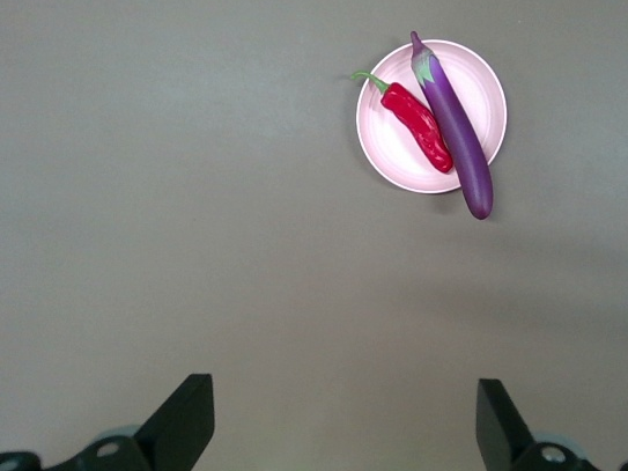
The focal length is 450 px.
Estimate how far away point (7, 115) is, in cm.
63.9
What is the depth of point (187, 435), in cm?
13.0
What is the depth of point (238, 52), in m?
0.614
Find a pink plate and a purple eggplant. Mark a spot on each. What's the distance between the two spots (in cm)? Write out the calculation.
Pink plate: at (391, 149), depth ≈ 62.1 cm
Purple eggplant: at (458, 134), depth ≈ 55.9 cm
Offset in the image plane ≈ 8.1 cm
Depth offset = 62.1 - 55.9 = 6.2 cm
Distance = sqrt(offset in the image plane^2 + depth offset^2) = sqrt(8.1^2 + 6.2^2) = 10.2 cm
